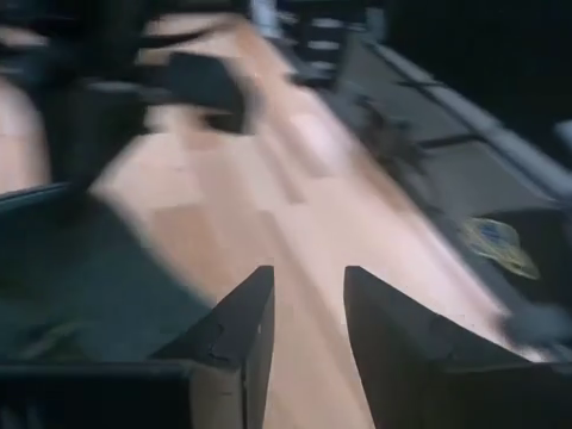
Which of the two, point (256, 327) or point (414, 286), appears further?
point (414, 286)

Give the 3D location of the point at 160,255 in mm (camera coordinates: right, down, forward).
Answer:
(-99, 32, 301)

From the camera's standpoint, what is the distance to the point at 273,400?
23.8 cm

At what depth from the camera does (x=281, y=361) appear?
0.839ft

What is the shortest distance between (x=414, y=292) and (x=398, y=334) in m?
0.255

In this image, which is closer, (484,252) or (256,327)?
(256,327)

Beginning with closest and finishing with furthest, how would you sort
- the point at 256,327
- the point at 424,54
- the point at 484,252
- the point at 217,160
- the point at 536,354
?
the point at 256,327 < the point at 536,354 < the point at 484,252 < the point at 217,160 < the point at 424,54

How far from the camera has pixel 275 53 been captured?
0.581m

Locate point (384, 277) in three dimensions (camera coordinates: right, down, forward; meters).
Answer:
(0.080, 0.051, 0.316)

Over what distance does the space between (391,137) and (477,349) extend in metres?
0.346

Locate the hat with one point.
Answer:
[37, 274]

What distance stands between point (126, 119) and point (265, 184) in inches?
7.57

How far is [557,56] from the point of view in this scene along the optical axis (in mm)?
1775

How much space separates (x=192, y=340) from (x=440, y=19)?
2659mm

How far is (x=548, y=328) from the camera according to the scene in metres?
0.296

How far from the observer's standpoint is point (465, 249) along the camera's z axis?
345 millimetres

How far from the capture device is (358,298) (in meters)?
0.092

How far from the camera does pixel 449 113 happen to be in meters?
2.247
